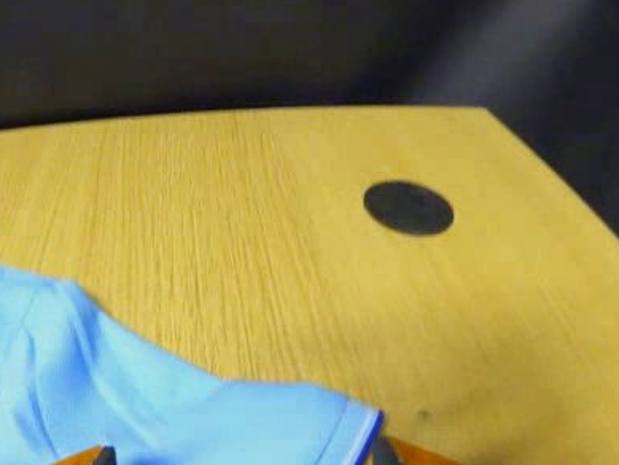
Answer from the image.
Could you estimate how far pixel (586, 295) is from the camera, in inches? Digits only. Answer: 9.1
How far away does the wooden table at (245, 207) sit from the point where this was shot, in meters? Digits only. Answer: 0.265
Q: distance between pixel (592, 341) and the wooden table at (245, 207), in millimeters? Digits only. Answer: 190
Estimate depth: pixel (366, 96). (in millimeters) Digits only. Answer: 412
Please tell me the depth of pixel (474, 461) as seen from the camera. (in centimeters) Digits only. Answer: 15.8
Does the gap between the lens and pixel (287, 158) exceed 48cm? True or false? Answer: false
